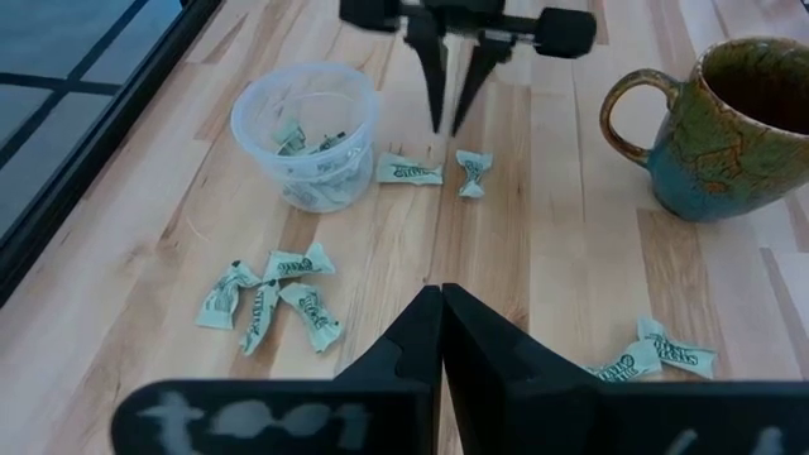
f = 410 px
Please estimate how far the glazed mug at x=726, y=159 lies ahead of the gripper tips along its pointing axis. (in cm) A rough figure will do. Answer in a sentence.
Moving straight along its axis, the tool tip reaches the level of the glazed mug at x=726, y=159 after 17 cm.

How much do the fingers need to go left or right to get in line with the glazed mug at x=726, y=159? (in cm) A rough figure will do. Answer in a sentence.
The sideways correction needed to align the end effector with the glazed mug at x=726, y=159 is 19 cm to the right.

